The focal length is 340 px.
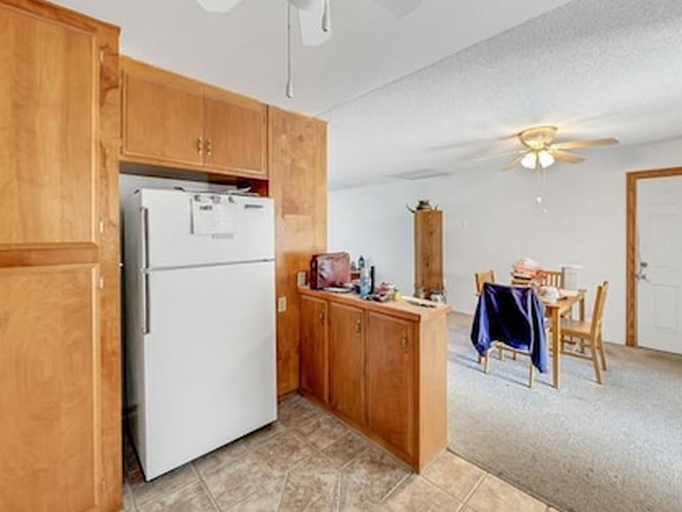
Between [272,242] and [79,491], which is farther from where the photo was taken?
[272,242]

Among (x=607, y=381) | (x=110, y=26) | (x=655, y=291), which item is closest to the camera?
(x=110, y=26)

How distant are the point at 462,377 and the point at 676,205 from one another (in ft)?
9.75

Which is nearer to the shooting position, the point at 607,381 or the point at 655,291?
the point at 607,381

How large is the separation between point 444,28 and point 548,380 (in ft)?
9.89

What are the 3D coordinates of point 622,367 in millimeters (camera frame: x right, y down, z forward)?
(2771, 1076, 3284)

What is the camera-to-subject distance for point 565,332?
122 inches

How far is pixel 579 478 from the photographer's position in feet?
6.20

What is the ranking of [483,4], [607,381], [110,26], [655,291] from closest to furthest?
[483,4]
[110,26]
[607,381]
[655,291]

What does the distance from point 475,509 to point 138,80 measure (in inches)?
112

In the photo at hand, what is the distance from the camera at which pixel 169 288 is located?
1884 mm

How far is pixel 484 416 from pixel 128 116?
9.92ft

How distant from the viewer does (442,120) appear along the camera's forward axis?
9.32 feet

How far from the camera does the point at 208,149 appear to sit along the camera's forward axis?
85.0 inches

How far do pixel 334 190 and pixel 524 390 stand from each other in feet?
18.2

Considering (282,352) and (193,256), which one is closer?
(193,256)

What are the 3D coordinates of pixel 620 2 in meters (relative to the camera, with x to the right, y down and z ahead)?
(1.20, -1.09, 1.35)

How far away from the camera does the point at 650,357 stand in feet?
11.5

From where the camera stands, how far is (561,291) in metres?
3.38

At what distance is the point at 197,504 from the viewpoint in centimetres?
178

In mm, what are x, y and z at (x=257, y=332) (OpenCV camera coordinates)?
(-540, 493, 2269)

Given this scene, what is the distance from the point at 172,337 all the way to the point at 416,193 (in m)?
4.92

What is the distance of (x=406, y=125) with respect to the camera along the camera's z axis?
3.02 metres
